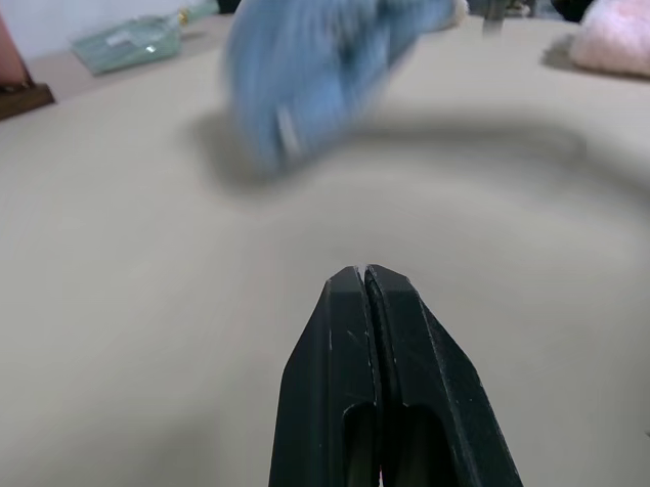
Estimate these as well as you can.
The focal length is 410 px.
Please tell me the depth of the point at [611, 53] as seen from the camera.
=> Around 41.2 centimetres.
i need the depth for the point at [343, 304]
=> Around 7.5 centimetres.
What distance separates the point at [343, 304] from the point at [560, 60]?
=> Around 50.9 centimetres.
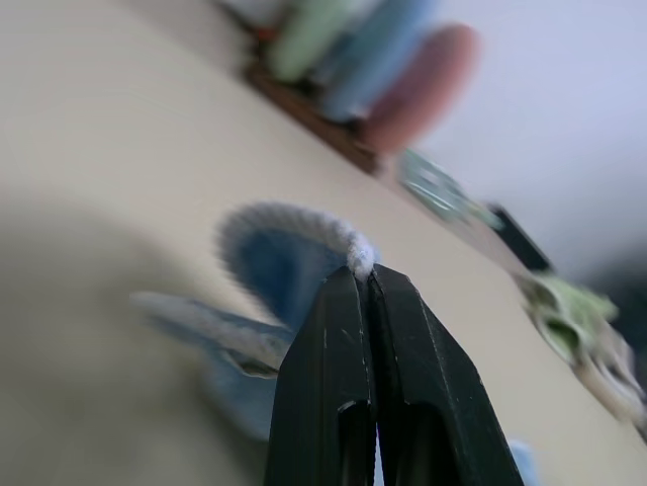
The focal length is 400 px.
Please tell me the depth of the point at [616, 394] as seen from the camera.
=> Around 60.6 centimetres.
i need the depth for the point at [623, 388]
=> Around 60.4 centimetres.
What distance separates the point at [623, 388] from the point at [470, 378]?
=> Around 72.3 centimetres.
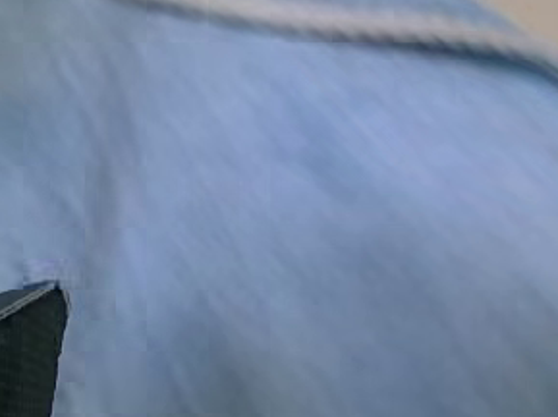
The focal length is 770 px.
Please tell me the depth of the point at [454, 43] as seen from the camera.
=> Around 24.3 centimetres.
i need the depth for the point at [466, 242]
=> Around 18.5 centimetres.
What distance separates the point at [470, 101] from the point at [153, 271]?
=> Around 10.9 centimetres.
